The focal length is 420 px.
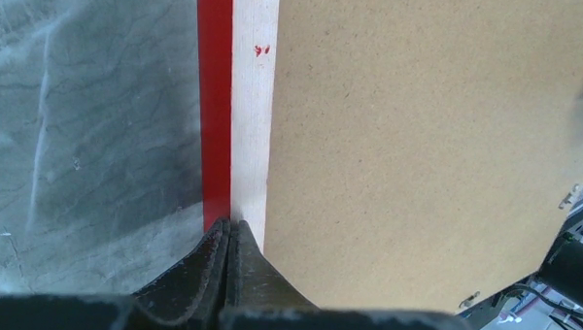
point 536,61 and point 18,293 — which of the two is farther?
point 536,61

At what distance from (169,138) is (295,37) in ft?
0.178

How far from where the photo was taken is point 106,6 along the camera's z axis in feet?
0.355

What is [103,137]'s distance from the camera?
12.3 cm

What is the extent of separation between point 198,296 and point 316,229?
4.81 inches

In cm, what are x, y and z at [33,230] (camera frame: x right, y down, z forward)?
(-8.0, 2.0, 12.2)

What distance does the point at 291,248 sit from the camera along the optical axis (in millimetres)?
192

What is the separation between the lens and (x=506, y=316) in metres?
0.552

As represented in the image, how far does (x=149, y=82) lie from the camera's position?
0.125 meters

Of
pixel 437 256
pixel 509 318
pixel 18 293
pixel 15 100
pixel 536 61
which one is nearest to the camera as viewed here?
pixel 15 100

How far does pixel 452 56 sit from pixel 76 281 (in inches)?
7.13

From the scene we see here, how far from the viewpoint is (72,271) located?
0.136 metres

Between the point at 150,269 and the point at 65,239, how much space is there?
0.038m

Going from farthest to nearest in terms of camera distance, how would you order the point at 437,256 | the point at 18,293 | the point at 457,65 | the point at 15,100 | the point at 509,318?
the point at 509,318
the point at 437,256
the point at 457,65
the point at 18,293
the point at 15,100

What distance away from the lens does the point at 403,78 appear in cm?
18.4

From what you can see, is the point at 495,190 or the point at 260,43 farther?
the point at 495,190

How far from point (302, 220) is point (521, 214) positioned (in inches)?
8.85

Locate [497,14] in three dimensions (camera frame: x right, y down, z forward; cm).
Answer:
(9.3, -6.9, 20.3)

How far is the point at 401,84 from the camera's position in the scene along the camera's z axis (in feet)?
0.608

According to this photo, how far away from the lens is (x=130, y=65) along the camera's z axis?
4.70 inches

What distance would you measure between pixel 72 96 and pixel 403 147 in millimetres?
148

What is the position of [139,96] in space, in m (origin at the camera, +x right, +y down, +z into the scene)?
(-0.047, -0.021, 0.125)

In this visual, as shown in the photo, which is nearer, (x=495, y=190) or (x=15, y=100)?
(x=15, y=100)
